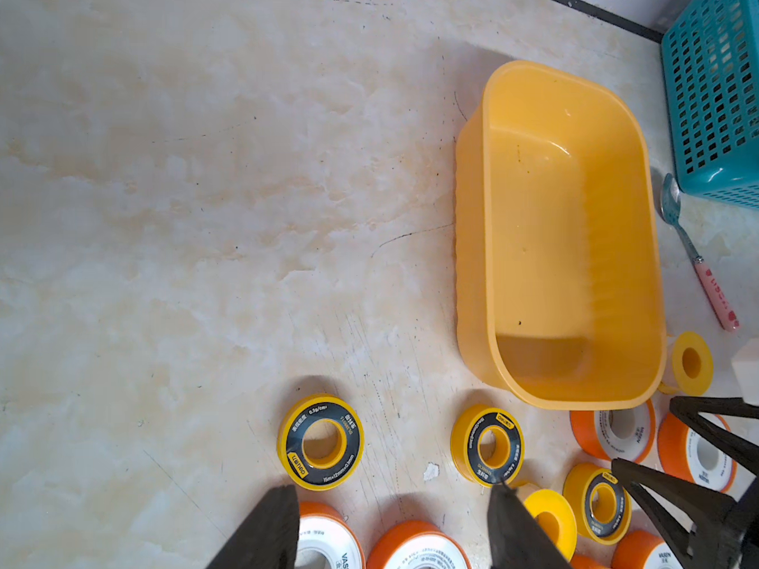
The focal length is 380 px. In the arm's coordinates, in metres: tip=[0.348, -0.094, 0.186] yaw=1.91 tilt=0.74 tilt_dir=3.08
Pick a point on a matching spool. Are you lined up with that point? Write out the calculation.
Matching spool: pixel (322, 470)
Where the gripper would land, going straight down: (303, 435)
Offset right in the picture: about 0.012 m
Offset up in the picture: about -0.019 m
Picture right, in the arm's axes = (cos(yaw), sin(yaw)) = (cos(1.91), sin(1.91)) = (-0.333, 0.943)
Picture up, in the arm's axes = (-sin(yaw), cos(yaw)) = (-0.943, -0.333)
Move = offset right * picture right + offset up * picture up = 0.012 * (-0.333, 0.943) + (-0.019) * (-0.943, -0.333) = (0.014, 0.018) m
New position = tip + move = (0.348, -0.094) + (0.014, 0.018) = (0.362, -0.076) m
Length of the move = sqrt(0.014^2 + 0.018^2) = 0.023 m
Lined up (within 0.02 m)? 0.023 >= 0.02, so no
